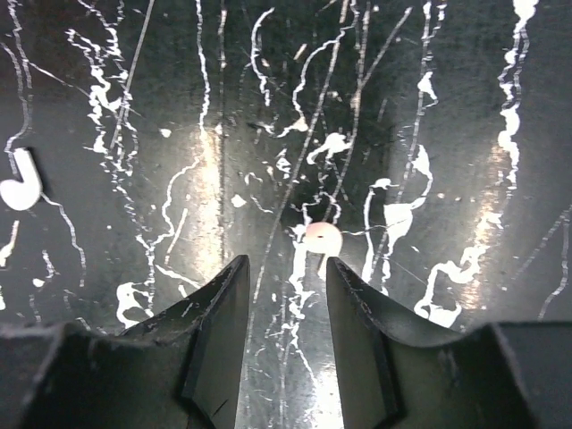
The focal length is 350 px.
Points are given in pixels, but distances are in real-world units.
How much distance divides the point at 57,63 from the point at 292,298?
166 mm

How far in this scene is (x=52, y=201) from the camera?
0.190 metres

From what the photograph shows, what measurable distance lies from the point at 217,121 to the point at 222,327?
4.18 inches

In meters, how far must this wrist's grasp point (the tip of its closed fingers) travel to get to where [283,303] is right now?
0.053

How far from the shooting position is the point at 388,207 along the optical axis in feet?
0.562

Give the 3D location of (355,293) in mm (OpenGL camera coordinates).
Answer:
(19, -21, -99)

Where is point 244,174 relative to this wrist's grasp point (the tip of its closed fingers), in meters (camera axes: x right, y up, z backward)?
(-0.021, 0.041, -0.025)

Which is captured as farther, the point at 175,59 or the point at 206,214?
the point at 206,214

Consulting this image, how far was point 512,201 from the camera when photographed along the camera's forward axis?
0.164 metres

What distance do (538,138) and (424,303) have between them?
0.095 m

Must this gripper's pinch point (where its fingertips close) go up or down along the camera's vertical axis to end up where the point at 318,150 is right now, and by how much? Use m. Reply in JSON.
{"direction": "up", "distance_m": 0.052}

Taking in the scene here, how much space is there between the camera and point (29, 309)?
21.5 cm

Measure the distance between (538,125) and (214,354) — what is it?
6.42 inches

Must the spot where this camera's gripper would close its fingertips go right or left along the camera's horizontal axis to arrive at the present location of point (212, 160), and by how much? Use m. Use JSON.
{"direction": "left", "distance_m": 0.036}

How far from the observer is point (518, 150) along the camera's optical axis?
15.7cm

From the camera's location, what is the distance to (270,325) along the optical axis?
199 millimetres

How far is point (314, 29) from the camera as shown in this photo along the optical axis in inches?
5.94

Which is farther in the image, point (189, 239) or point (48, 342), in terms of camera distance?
point (189, 239)

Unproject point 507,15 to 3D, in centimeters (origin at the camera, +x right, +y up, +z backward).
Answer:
(8.9, 8.3, -14.1)

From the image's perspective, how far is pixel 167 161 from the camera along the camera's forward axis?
0.578 feet

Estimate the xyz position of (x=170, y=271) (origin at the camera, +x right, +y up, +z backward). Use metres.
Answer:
(-0.067, -0.030, -0.195)

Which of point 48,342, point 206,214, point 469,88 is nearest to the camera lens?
point 48,342

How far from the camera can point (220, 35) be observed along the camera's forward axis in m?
0.155

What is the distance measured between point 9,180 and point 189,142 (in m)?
0.103

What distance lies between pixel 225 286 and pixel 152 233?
100mm

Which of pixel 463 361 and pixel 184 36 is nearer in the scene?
pixel 463 361

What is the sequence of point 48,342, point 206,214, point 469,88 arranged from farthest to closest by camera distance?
point 206,214 > point 469,88 > point 48,342
